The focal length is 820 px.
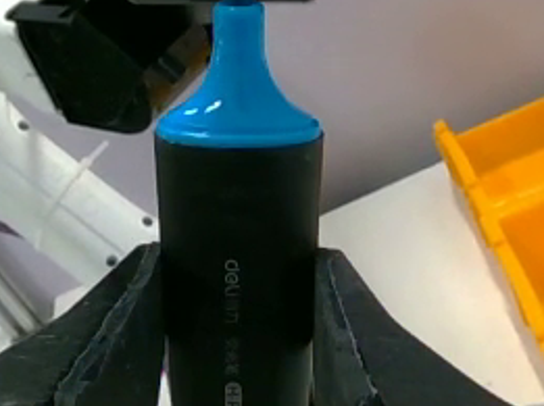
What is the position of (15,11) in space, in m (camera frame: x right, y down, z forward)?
(-0.112, -0.084, 0.351)

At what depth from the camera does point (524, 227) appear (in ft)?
1.818

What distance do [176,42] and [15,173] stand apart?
21.9cm

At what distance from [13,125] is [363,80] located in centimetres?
37.1

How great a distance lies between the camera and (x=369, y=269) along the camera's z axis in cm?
69.5

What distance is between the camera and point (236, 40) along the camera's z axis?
0.127m

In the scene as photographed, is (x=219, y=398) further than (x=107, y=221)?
No

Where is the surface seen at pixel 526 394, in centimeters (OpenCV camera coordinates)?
(16.3, 12.2, 52.9)

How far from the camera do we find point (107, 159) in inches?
31.24

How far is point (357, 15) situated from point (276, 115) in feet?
2.092

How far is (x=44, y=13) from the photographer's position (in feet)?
1.103

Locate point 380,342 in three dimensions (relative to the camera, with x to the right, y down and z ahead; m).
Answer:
(0.013, 0.017, 0.099)

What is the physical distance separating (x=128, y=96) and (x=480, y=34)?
1.694 ft

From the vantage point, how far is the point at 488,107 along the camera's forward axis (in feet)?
2.625

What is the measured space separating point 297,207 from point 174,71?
20.8 centimetres

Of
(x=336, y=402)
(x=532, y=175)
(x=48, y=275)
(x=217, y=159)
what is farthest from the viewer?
(x=48, y=275)

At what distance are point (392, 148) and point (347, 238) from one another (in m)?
0.121

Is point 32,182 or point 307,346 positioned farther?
point 32,182

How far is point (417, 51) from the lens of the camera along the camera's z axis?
2.508 feet

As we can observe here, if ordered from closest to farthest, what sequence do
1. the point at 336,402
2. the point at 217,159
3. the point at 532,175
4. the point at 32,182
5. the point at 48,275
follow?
the point at 336,402 < the point at 217,159 < the point at 32,182 < the point at 532,175 < the point at 48,275

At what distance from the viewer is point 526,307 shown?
0.486m

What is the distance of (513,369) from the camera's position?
55.0 cm

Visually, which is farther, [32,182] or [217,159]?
[32,182]
